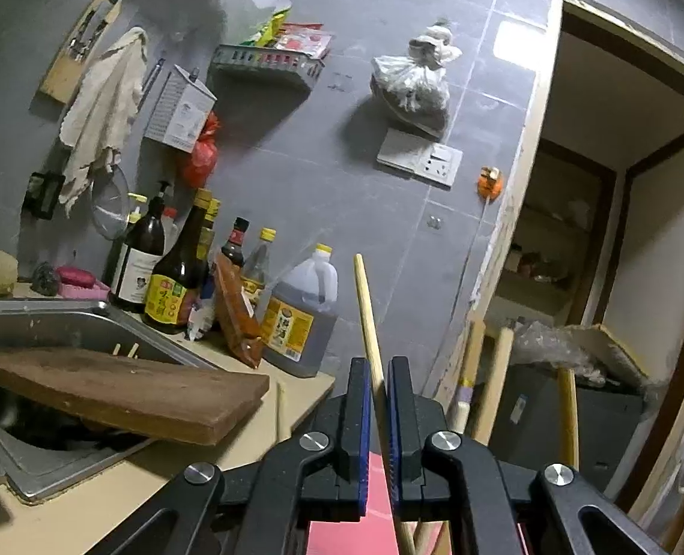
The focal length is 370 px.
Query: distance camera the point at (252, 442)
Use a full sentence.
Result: The depth of the point at (252, 442) is 39.1 cm.
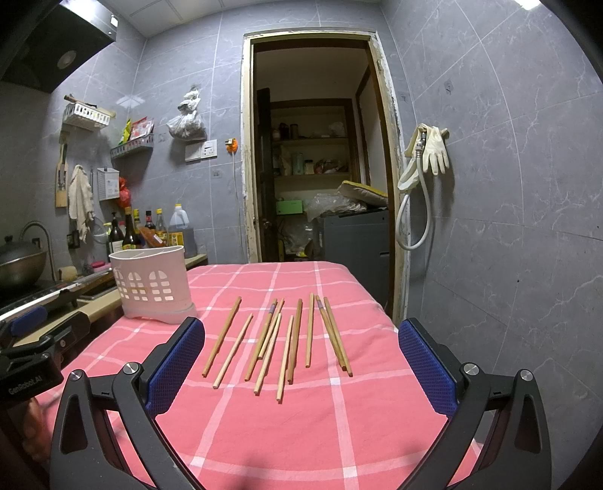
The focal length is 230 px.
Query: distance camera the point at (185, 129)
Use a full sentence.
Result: The depth of the point at (185, 129) is 87.9 cm.
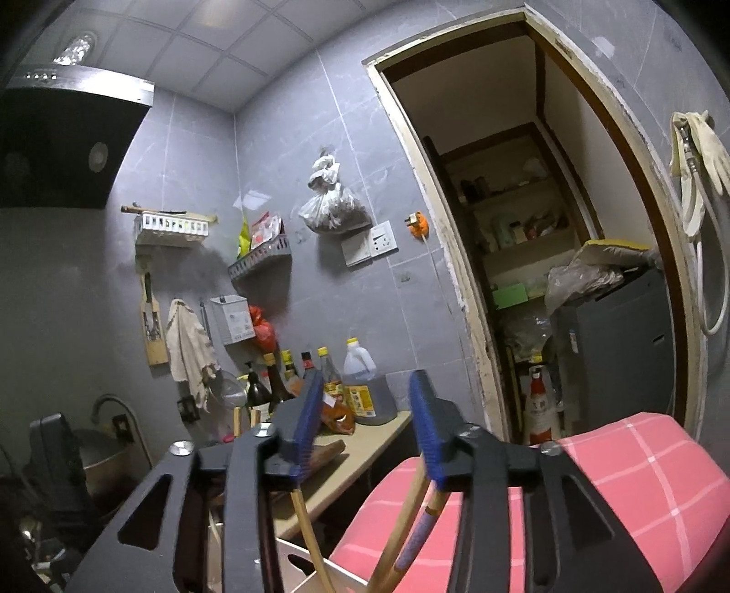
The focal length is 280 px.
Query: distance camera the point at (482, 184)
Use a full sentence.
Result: The depth of the point at (482, 184) is 181.1 cm.
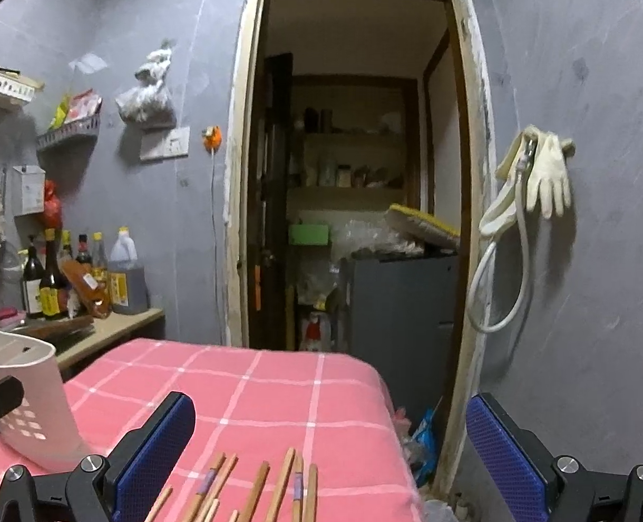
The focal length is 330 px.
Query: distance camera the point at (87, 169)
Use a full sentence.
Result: The depth of the point at (87, 169) is 88.9 cm.
